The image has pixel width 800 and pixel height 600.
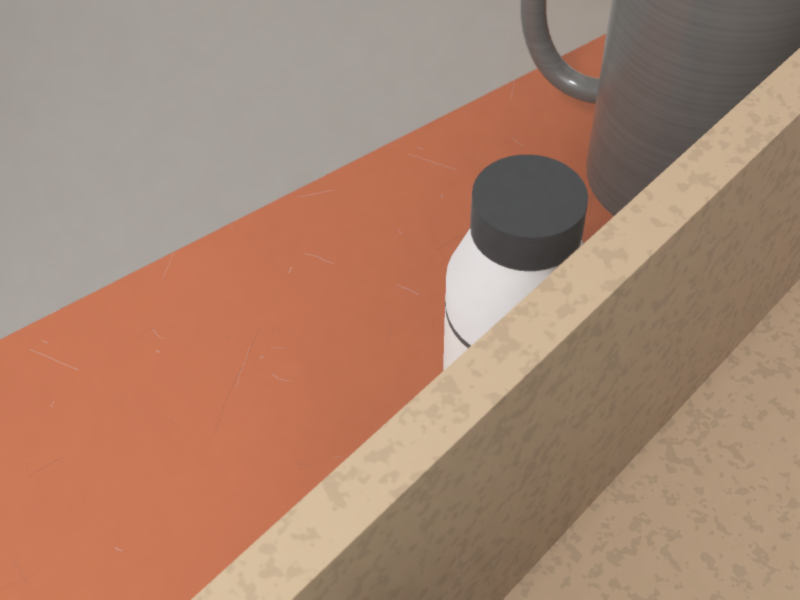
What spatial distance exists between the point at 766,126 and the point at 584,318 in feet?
0.27

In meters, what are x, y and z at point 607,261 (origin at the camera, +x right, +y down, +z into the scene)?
(0.048, -0.009, 0.267)

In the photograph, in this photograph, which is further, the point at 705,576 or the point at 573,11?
the point at 573,11

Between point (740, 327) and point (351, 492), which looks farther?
point (740, 327)

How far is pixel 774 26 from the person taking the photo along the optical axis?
35.5 cm

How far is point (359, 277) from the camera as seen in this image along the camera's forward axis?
1.386 feet

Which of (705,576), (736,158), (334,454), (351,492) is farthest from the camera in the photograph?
(334,454)

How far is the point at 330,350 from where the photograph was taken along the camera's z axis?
402mm

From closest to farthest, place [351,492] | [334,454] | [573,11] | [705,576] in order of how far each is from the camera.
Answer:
[351,492] < [705,576] < [334,454] < [573,11]

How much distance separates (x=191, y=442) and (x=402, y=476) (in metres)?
0.16

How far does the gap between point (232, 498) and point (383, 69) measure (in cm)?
122.7

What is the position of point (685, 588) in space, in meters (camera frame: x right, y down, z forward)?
(0.085, 0.086, 0.341)

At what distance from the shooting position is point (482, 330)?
0.31 meters

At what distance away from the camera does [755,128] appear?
0.29 metres

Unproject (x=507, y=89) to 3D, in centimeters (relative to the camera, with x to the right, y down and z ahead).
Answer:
(4.6, -8.9, 48.7)

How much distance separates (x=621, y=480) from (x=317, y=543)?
16.6 centimetres

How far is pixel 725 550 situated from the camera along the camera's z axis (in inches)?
13.72

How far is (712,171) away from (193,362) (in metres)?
0.20

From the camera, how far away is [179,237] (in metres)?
1.35

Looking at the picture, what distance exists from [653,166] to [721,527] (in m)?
0.13

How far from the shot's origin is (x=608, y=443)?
1.096 feet

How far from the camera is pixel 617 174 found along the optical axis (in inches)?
16.73
